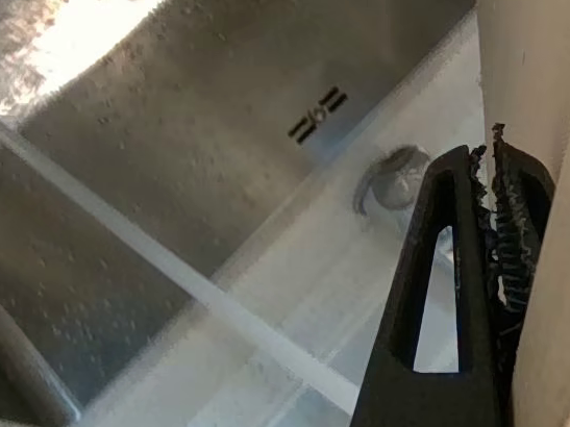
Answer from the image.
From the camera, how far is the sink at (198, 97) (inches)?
19.7

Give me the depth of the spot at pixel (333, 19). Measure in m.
0.506

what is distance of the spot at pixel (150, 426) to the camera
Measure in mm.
475

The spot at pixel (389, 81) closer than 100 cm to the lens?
Yep.

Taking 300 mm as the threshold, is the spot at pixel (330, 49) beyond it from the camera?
Yep.

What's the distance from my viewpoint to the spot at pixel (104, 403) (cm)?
44.2

